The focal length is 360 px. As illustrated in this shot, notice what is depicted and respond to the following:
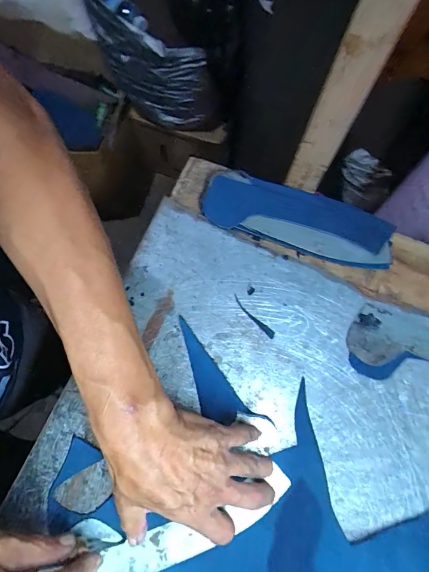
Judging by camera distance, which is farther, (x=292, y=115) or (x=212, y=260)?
(x=292, y=115)

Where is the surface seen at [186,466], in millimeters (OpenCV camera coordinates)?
(-21, 134, 271)

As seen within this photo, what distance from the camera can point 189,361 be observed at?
382mm

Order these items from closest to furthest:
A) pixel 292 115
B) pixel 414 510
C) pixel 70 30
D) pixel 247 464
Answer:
pixel 247 464 < pixel 414 510 < pixel 292 115 < pixel 70 30

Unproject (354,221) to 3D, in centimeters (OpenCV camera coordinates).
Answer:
(16.2, -7.5, 41.9)

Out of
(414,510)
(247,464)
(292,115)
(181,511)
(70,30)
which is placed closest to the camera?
(181,511)

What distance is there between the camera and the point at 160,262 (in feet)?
1.346

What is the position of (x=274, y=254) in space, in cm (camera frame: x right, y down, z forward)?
(6.9, -3.7, 41.9)

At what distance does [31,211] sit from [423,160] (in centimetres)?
83.8

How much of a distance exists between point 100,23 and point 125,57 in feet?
0.323

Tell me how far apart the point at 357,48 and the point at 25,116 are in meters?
0.263

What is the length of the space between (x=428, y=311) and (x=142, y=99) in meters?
1.120

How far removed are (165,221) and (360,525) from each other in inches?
14.53

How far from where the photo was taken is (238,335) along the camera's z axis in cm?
39.3

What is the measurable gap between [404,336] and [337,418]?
4.65 inches

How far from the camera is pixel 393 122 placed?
1.070 meters

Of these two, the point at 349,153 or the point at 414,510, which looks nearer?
the point at 414,510

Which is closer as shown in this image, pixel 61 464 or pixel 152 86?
pixel 61 464

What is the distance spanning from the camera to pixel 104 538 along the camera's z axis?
321 millimetres

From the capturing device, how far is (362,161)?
47.01 inches

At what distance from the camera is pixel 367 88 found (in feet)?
1.055

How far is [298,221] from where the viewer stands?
17.12 inches

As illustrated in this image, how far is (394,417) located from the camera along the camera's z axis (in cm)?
38.0
